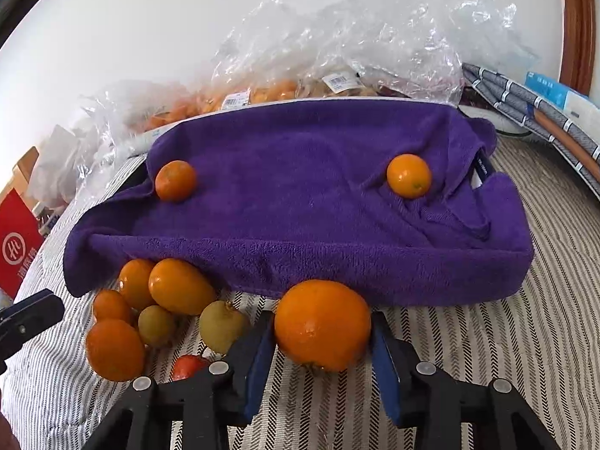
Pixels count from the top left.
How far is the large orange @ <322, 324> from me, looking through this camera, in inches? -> Roughly 3.8 inches.
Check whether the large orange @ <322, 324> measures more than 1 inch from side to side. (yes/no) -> yes
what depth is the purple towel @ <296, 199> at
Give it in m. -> Estimated at 0.193 meters.
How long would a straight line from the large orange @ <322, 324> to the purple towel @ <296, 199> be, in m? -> Roughly 0.119 meters in a straight line.
